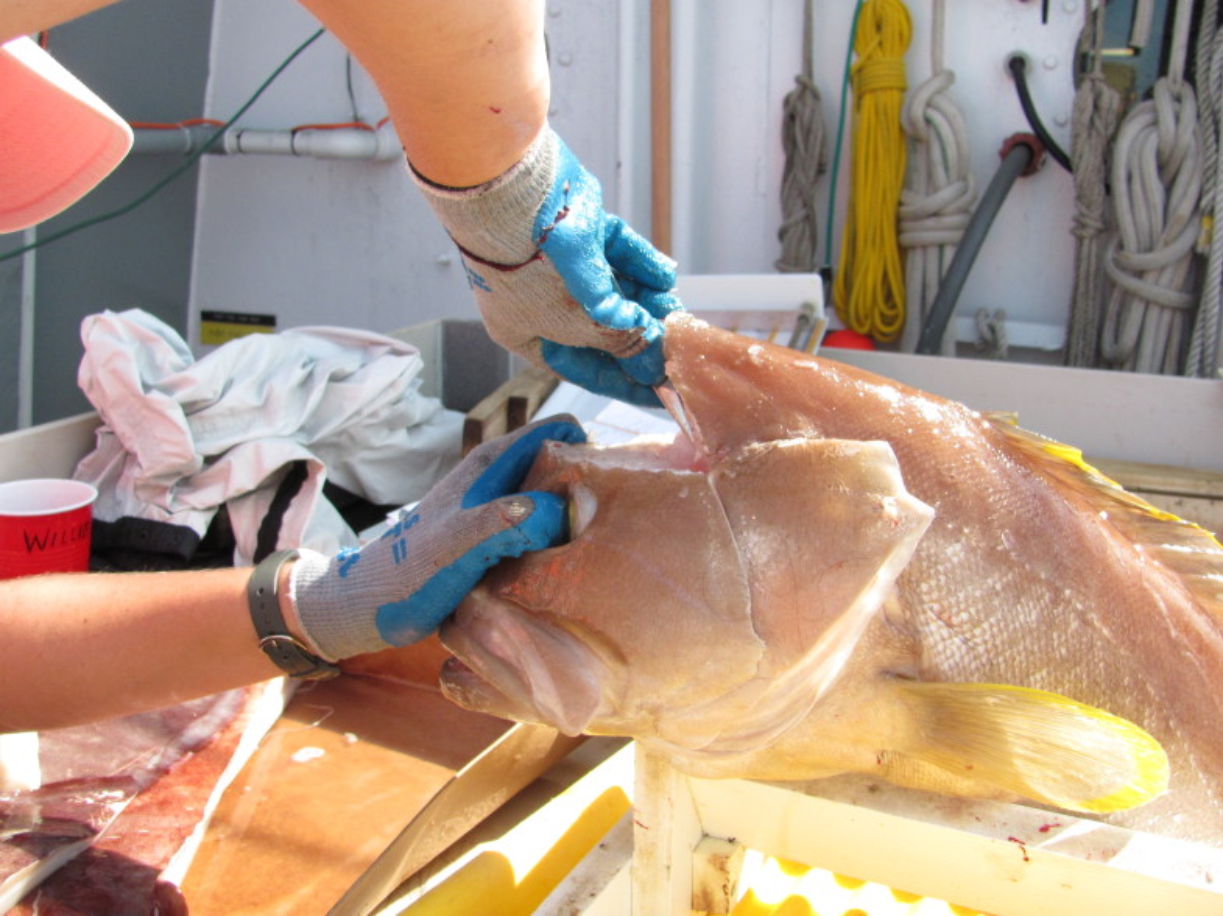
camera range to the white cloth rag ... 49.2 inches
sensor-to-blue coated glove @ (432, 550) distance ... 27.7 inches
